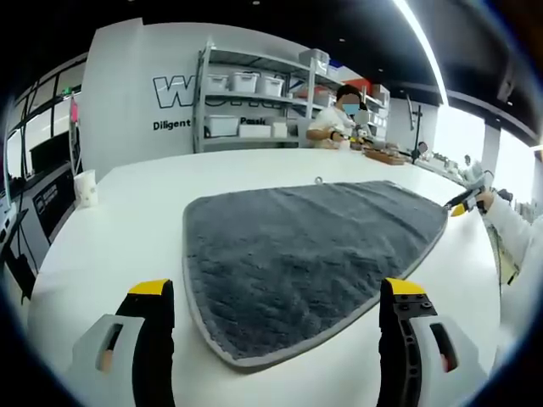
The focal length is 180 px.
Does the surface at (289,107) lie beyond 140 cm of the camera? Yes or no?
Answer:
yes
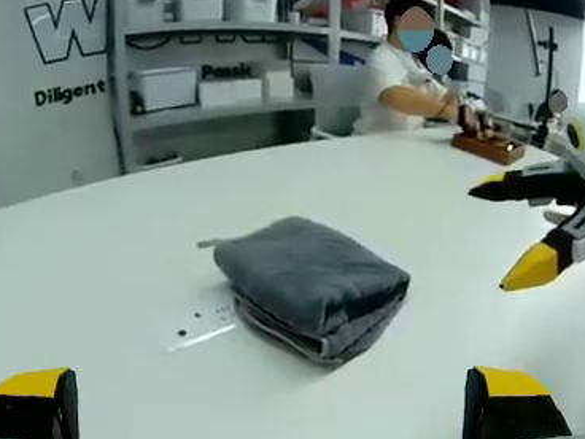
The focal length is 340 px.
Does the surface at (379,75) lie beyond 250 cm of the camera? Yes or no?
Answer:
no
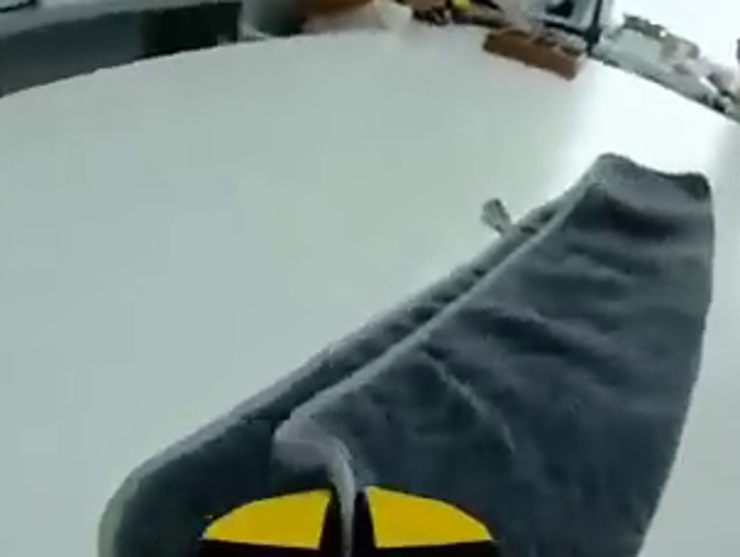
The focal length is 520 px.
Does the surface at (599,450) lie beyond 46 cm of the camera? Yes or no?
Answer:
no
